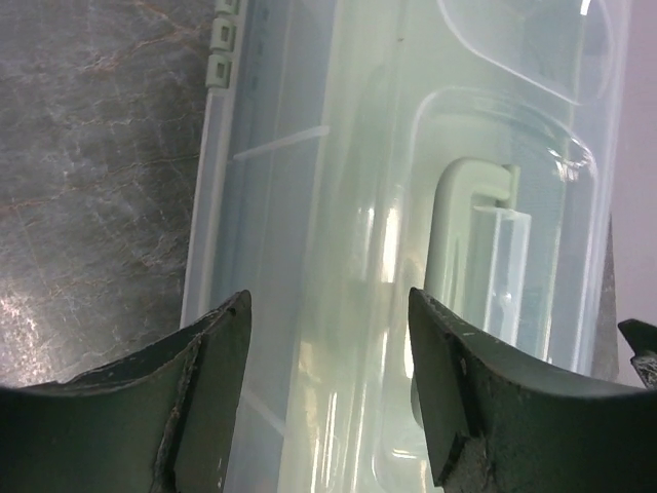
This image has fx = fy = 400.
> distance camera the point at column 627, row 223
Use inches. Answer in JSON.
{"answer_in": 25.7}
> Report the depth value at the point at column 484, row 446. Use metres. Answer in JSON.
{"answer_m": 0.075}
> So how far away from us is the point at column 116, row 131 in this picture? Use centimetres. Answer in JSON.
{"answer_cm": 28.8}
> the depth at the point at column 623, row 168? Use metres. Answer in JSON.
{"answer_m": 0.641}
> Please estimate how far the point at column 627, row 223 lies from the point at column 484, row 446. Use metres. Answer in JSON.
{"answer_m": 0.737}
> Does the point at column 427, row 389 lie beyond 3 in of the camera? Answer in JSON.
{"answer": true}
